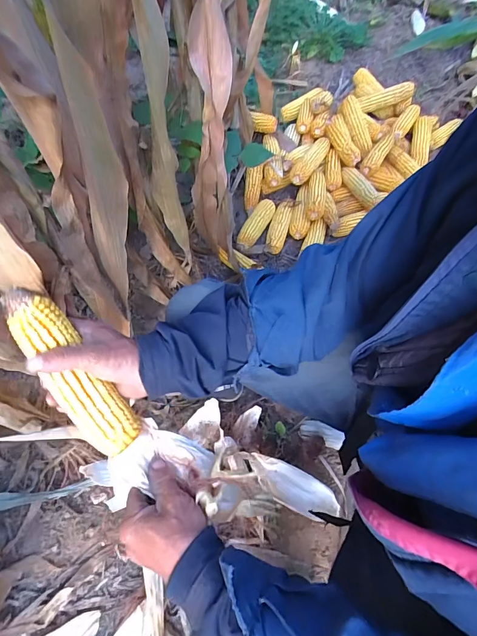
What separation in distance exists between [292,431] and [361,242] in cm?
59.2

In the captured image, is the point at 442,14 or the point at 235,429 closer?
the point at 235,429

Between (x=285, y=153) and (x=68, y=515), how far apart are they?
1.202 m

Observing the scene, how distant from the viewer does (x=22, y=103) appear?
396mm

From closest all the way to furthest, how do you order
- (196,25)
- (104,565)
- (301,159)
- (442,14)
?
1. (196,25)
2. (104,565)
3. (301,159)
4. (442,14)

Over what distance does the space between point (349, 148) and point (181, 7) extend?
2.257 feet

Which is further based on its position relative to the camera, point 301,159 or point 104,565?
point 301,159

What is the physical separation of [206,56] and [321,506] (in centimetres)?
91.7

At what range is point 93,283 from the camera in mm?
618

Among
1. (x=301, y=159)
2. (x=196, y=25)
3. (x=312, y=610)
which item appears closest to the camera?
(x=312, y=610)

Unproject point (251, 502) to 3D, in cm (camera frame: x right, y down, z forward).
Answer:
(1.4, 19.9, 39.5)

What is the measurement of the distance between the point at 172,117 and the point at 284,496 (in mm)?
863

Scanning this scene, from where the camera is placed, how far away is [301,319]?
387mm

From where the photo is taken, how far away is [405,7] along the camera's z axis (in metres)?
1.840

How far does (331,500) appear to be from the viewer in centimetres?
77.8

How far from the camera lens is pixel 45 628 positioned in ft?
2.260

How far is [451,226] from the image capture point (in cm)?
24.5

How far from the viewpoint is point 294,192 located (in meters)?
1.227

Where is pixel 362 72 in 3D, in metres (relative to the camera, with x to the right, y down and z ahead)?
(0.473, -0.935, 1.400)

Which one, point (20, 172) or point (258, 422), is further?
point (258, 422)

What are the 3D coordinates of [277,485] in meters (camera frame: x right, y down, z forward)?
(0.083, 0.359, 0.790)

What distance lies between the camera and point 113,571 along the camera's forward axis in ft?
2.472

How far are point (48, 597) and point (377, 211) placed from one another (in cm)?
89.2
